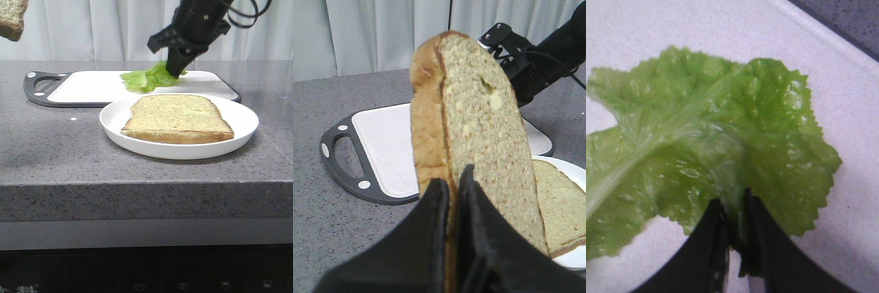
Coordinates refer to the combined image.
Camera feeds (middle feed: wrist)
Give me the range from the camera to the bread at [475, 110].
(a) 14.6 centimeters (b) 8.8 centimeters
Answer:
(a) 14.6 centimeters
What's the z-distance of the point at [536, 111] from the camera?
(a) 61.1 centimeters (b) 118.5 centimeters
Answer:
(a) 61.1 centimeters
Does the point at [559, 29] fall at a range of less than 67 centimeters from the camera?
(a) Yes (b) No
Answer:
(a) Yes
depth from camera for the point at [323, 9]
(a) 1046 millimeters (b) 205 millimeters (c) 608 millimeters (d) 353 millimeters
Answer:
(c) 608 millimeters
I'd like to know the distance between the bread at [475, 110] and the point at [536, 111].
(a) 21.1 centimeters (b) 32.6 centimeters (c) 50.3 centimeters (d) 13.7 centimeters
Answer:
(c) 50.3 centimeters
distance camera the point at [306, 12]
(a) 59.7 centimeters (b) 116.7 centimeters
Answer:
(a) 59.7 centimeters
